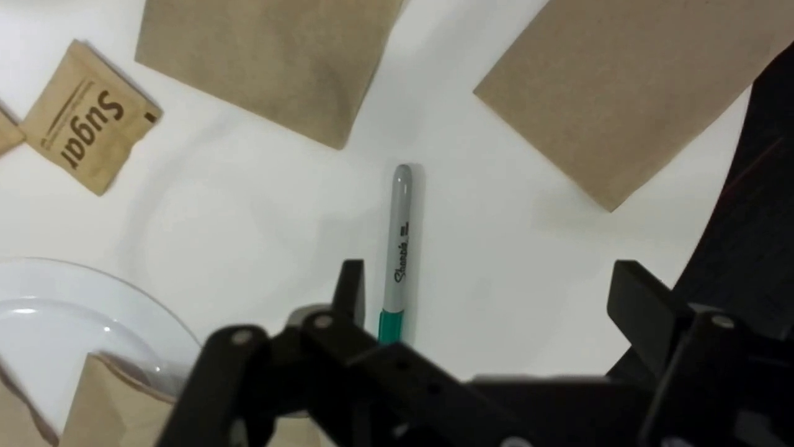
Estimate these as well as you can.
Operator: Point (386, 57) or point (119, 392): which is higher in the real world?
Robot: Point (119, 392)
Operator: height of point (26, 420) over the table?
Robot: 1.5 cm
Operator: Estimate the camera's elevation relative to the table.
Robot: 23.5 cm
